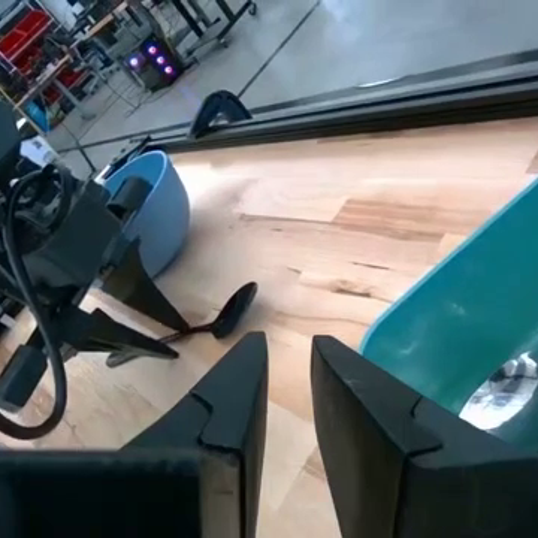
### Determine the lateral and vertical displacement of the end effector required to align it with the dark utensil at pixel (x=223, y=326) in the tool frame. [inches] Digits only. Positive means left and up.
+1.0, -3.9

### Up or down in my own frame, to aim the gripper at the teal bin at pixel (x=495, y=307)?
down

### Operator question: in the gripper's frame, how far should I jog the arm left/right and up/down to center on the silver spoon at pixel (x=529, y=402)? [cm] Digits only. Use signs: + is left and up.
-8.9, -4.6

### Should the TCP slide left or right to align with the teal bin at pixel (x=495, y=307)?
right

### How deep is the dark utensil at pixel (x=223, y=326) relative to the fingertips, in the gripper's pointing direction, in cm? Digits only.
20.8

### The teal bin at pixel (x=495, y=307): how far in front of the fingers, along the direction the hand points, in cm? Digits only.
7.9

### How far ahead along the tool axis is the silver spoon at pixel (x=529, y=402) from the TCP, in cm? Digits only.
4.6

